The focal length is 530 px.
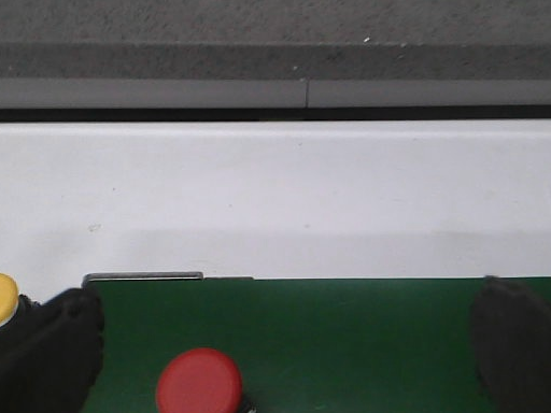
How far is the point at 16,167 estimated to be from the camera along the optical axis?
0.49 meters

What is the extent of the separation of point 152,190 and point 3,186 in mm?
133

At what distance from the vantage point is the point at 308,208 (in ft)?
1.49

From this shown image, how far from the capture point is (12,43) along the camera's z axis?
0.44 m

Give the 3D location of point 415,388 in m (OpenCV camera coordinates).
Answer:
(0.081, 0.105, 0.307)

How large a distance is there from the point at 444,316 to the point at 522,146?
236 millimetres

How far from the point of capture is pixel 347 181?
1.543 feet

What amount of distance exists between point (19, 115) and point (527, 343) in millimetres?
535

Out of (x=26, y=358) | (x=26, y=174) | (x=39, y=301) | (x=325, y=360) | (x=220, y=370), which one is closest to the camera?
(x=26, y=358)

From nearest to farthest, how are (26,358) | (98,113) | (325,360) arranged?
(26,358)
(325,360)
(98,113)

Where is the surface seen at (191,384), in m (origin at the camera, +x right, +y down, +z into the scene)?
(-0.039, 0.083, 0.249)

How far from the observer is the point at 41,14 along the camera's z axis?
0.45m

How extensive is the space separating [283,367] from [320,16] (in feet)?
0.95

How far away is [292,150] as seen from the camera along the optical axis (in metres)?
0.49

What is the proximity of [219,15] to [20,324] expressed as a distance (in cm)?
40.9

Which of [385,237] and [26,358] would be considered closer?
[26,358]

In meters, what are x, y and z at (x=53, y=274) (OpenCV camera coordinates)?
(-0.177, 0.054, 0.429)

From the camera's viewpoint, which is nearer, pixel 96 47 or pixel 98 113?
pixel 96 47

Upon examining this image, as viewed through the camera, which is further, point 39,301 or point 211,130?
point 211,130

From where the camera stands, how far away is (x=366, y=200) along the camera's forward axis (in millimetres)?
458

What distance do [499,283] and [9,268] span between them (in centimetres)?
42.6

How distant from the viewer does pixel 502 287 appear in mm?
93

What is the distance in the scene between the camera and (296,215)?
0.45m
